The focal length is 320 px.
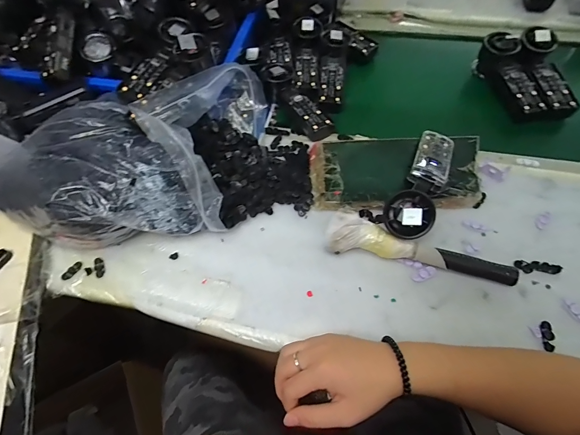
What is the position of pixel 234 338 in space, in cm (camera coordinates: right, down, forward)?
(-6.7, 14.5, 37.5)

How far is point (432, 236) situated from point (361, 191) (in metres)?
0.111

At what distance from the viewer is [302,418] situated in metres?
0.286

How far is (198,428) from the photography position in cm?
49.2

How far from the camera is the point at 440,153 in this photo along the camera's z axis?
42.5 centimetres

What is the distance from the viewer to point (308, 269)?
41.4 centimetres

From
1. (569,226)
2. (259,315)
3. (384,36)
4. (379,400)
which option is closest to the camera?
(379,400)

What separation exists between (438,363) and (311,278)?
0.166 meters

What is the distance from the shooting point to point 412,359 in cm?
31.2

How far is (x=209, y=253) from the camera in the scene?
1.412ft

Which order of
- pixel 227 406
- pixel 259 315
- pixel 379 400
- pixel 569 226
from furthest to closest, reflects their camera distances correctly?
pixel 227 406, pixel 569 226, pixel 259 315, pixel 379 400

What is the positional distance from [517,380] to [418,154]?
25.8cm

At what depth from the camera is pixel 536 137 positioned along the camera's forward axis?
577 mm

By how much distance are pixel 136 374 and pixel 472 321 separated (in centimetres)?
75.1

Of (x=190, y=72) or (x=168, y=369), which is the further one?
(x=168, y=369)

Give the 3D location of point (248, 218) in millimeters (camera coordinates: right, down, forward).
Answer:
(-59, 2, 454)

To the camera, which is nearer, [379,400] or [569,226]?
[379,400]

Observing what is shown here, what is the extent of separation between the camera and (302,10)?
689 millimetres

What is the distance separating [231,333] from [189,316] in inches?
2.24

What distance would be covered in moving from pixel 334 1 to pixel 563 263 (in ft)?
1.990

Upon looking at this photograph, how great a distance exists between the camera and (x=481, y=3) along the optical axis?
2.398 feet

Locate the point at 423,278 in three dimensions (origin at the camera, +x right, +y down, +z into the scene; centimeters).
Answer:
(16.3, 7.6, 39.8)
